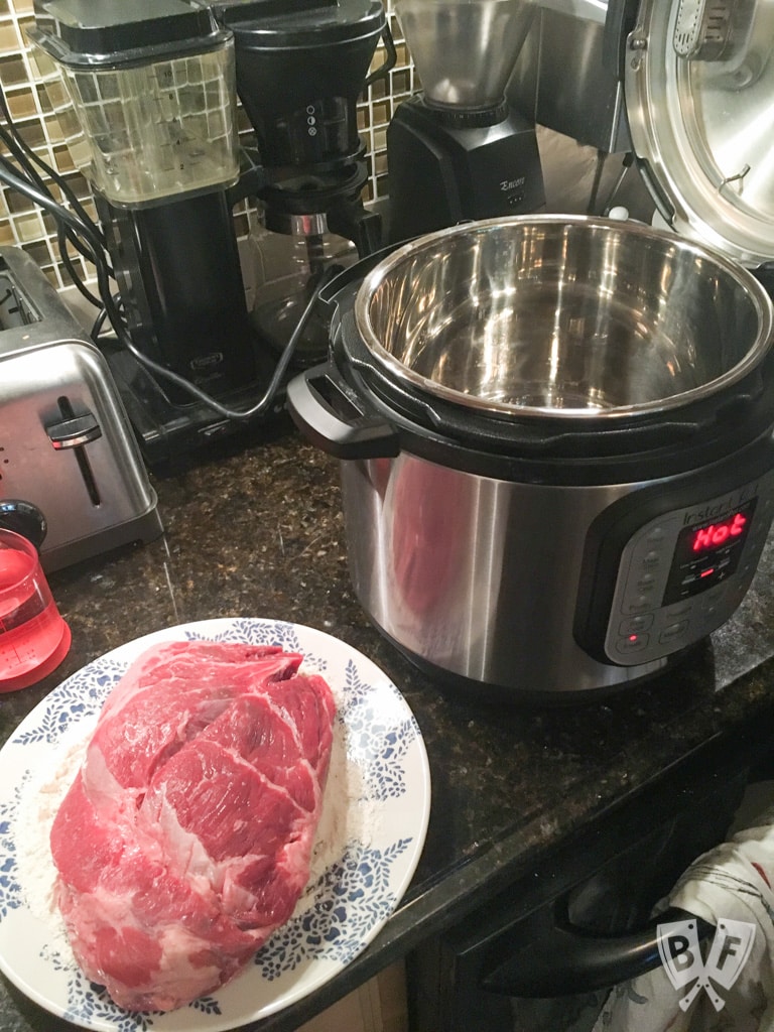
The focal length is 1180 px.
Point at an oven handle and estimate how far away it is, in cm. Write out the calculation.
Position in the image: (583, 958)
Edges: (481, 984), (713, 928)
Size in the image = sqrt((713 - 481)^2 + (984 - 928)^2) = 239 px
Real size ≈ 16.2 cm
Distance from the camera = focal length * real size / size in the image = 1180 * 16.2 / 239 = 80.0 cm
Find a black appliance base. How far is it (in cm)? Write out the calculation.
Position in the image: (527, 694)
Edges: (382, 636), (703, 651)
Size in the image = sqrt((703 - 382)^2 + (651 - 636)^2) = 321 px
Real size ≈ 21.6 cm
Distance from the camera = focal length * real size / size in the image = 1180 * 21.6 / 321 = 79.4 cm
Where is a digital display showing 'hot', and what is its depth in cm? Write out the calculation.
Position in the image: (706, 553)
Edges: (661, 604), (756, 500)
Size in the image = sqrt((756 - 661)^2 + (604 - 500)^2) = 141 px
Real size ≈ 8.4 cm
Distance from the camera = focal length * real size / size in the image = 1180 * 8.4 / 141 = 70.3 cm
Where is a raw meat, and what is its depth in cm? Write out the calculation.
Position in the image: (194, 817)
Edges: (122, 1006), (255, 647)
Size in the image = sqrt((255 - 122)^2 + (1006 - 647)^2) = 383 px
Real size ≈ 22.4 cm
Distance from the camera = focal length * real size / size in the image = 1180 * 22.4 / 383 = 69.0 cm
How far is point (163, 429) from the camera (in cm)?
97.3
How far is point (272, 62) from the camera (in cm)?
88.3
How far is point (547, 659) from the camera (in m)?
0.739
